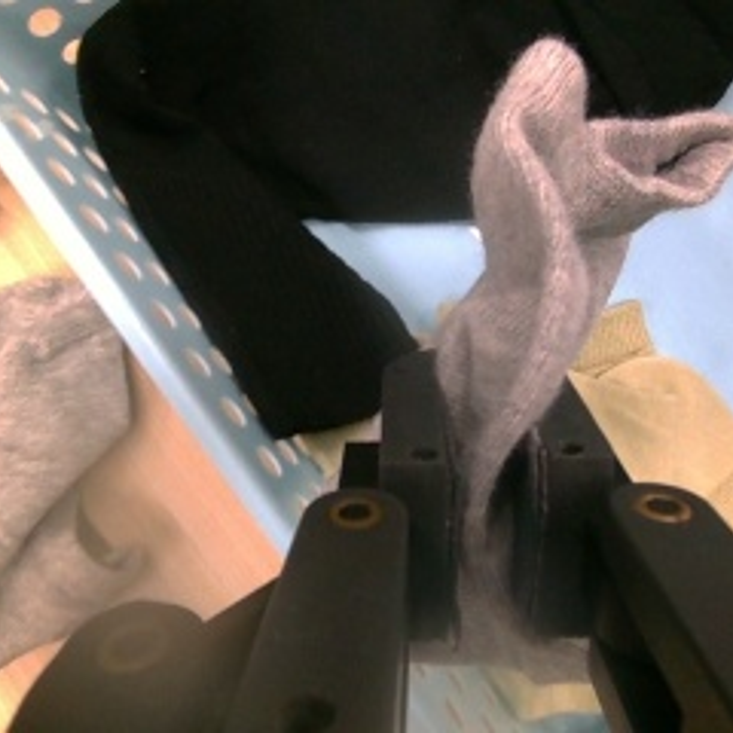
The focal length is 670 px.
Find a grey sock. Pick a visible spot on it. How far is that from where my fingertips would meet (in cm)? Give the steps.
Where the fingertips would meet: at (460, 404), depth ~ 11.2 cm
Grey sock: at (35, 398), depth ~ 21.2 cm
Forward = object depth - fingertip depth = 21.2 - 11.2 = 10.0 cm
Right of the fingertips ~ -12.8 cm
Down from the fingertips ~ 0.4 cm
Distance = sqrt(forward**2 + right**2 + down**2) = sqrt(10.0**2 + (-12.8)**2 + 0.4**2) = 16.2 cm
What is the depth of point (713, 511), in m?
0.07
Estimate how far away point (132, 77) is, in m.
0.19
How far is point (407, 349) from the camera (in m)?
0.22
